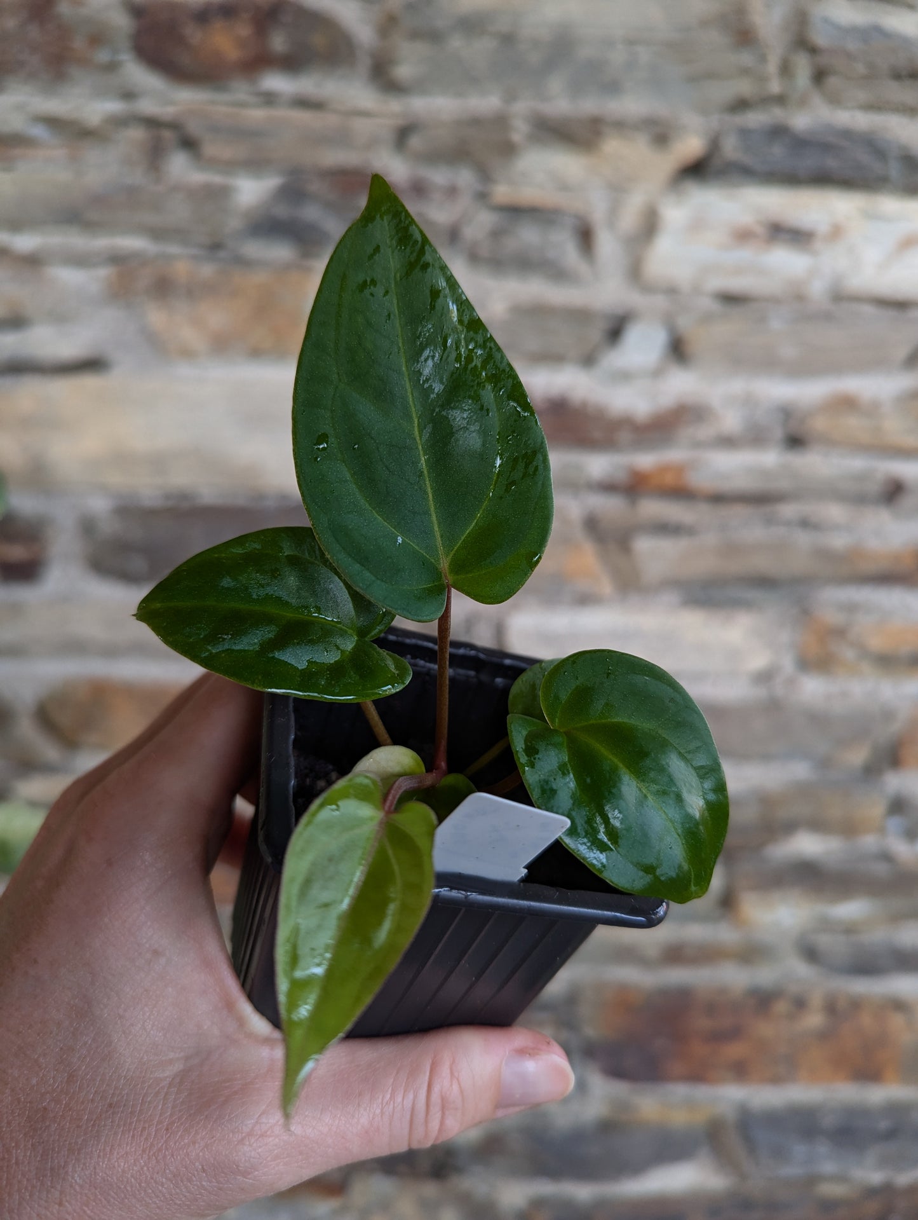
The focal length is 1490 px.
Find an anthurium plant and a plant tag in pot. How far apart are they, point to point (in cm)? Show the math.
Anthurium plant: at (401, 550), depth ≈ 26.7 cm
Plant tag in pot: at (494, 837), depth ≈ 25.9 cm
Offset in the image plane ≈ 5.3 cm
Depth offset = 26.7 - 25.9 = 0.8 cm
Straight-line distance = √(offset in the image plane² + depth offset²) = √(5.3² + 0.8²) = 5.4 cm
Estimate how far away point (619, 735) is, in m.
0.276
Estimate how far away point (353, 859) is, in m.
0.237
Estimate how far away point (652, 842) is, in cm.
26.8
